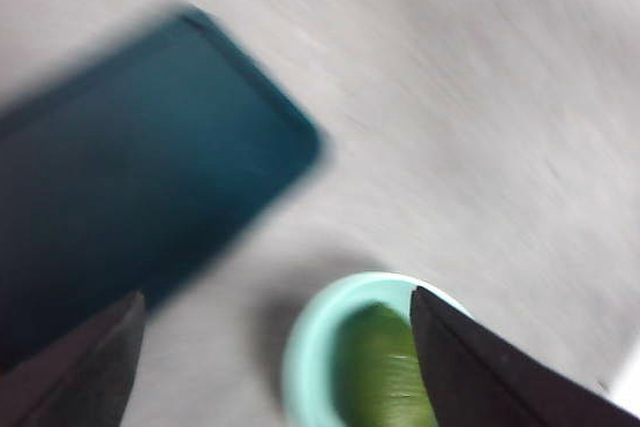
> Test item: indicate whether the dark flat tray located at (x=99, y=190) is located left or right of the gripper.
left
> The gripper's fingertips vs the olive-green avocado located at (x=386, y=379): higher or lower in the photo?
Higher.
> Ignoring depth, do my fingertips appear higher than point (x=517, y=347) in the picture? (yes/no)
Yes.
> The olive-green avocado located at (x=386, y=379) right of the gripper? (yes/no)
Yes.
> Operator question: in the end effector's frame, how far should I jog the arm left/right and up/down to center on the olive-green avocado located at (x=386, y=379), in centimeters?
right 5.7, then down 12.9
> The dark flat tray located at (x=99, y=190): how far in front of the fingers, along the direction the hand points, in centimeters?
19.9
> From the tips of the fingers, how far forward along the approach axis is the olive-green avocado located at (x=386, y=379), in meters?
0.122
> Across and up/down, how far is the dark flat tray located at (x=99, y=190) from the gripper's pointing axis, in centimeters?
left 11.3, then down 5.1
